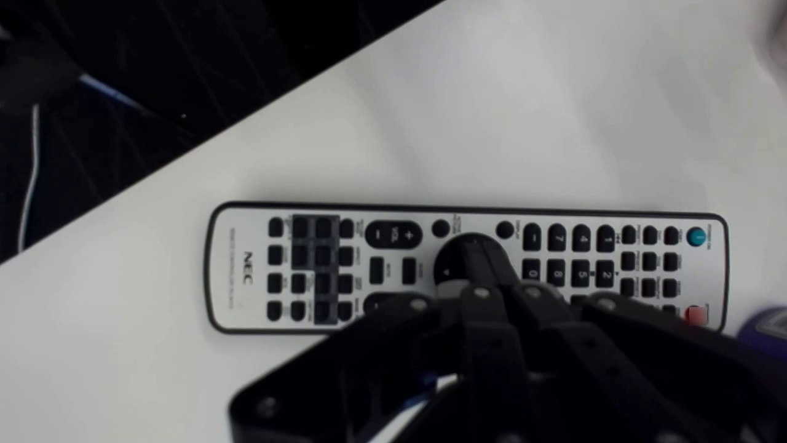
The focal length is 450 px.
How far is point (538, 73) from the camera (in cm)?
20.6
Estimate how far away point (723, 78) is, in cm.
21.3
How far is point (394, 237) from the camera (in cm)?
18.0
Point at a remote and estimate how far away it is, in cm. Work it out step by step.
Position in the image: (310, 262)
Opposite edges: (205, 267), (728, 267)
Span in pixels = 728 - 205 = 523 px
True span: about 22.1 cm
Depth = focal length * true span / span in pixels = 450 * 22.1 / 523 = 19.0 cm
